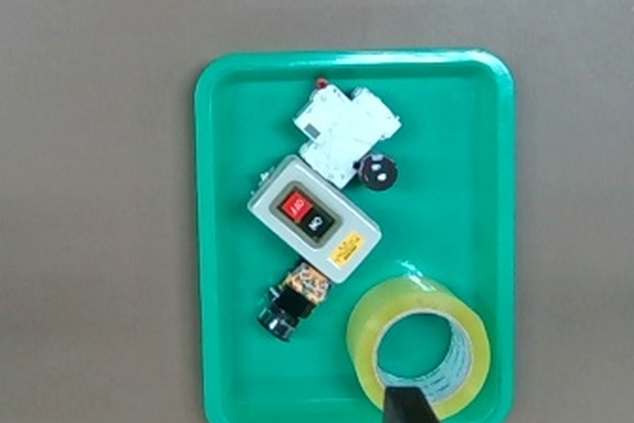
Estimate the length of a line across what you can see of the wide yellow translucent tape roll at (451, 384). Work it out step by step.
Actual span ≈ 11.7 cm
Edges: (348, 331), (489, 358)
Span in pixels = √((489 − 348)² + (358 − 331)²) = 144 px
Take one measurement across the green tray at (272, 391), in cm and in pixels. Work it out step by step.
Actual span ≈ 26.6 cm
Edges: (200, 250), (513, 242)
Span in pixels = √((513 − 200)² + (250 − 242)²) = 313 px
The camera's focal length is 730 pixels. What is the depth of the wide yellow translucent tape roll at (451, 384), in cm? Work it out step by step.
Distance from the camera = focal length × actual span / span in pixels = 730 × 11.7 / 144 = 59.3 cm
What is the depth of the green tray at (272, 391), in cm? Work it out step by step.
Distance from the camera = focal length × actual span / span in pixels = 730 × 26.6 / 313 = 62.0 cm
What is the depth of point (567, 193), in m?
0.635
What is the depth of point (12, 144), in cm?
62.6
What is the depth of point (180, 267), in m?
0.636
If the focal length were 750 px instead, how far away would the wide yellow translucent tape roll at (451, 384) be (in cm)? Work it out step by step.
Distance from the camera = focal length × actual span / span in pixels = 750 × 11.7 / 144 = 60.9 cm
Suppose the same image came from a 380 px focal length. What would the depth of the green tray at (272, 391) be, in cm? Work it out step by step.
Distance from the camera = focal length × actual span / span in pixels = 380 × 26.6 / 313 = 32.3 cm
